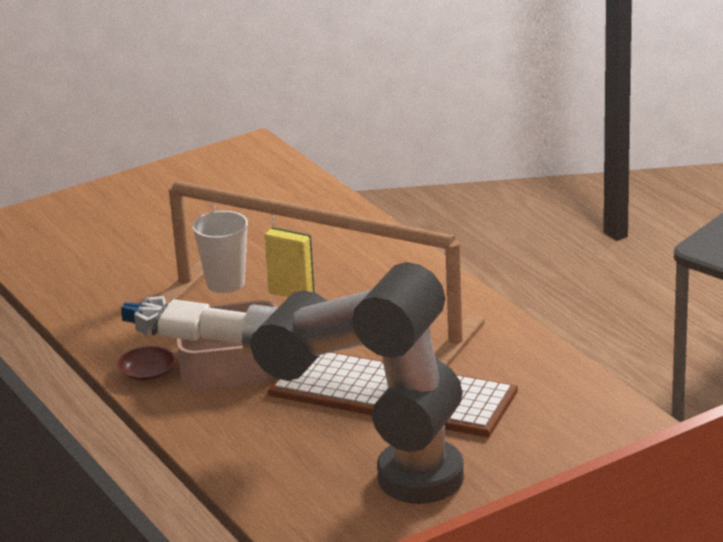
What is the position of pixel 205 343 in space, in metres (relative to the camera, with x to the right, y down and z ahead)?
(-0.249, 0.116, 3.301)

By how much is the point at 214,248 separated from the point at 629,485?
84.9 cm

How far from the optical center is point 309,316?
9.592ft

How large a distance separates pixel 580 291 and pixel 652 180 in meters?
0.635

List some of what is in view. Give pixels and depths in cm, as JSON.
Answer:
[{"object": "sponge", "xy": [288, 262], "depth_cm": 330.5}]

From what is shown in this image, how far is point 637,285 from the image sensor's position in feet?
17.055

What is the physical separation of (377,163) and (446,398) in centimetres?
285.7

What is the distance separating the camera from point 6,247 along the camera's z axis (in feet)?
11.867

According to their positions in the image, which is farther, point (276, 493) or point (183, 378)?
point (183, 378)

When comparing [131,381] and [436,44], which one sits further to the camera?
[436,44]

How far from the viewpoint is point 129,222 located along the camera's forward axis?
3.676m

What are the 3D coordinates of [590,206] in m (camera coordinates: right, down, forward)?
(0.617, -0.174, 5.576)

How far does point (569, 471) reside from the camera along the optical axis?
2.740m

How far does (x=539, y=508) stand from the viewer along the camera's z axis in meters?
2.712

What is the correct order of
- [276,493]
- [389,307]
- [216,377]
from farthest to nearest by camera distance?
[216,377] → [276,493] → [389,307]

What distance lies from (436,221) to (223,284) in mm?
2247

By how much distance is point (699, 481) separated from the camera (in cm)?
286.6

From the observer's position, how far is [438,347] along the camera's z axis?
3.263 m
